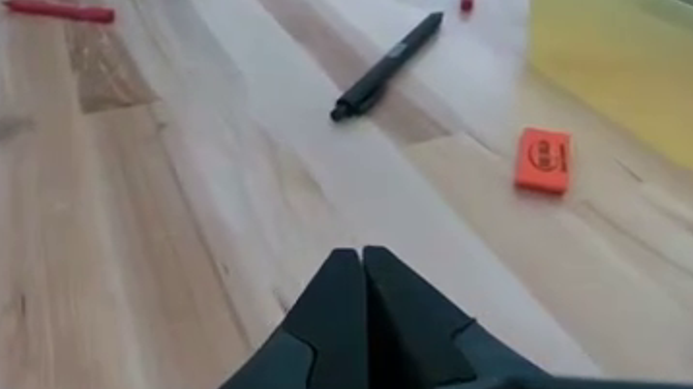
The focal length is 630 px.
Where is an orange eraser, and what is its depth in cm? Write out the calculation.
Pixel: (542, 148)
Edge pixels: (516, 158), (569, 163)
Apparent size = √((569 - 516)² + (163 - 158)²) = 53 px
Real size ≈ 2.2 cm
Depth = focal length · real size / apparent size = 630 · 2.2 / 53 = 26.2 cm
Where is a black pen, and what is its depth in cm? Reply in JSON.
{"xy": [362, 95], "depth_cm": 32.0}
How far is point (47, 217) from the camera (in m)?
0.257
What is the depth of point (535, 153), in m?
0.277
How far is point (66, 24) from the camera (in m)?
0.412
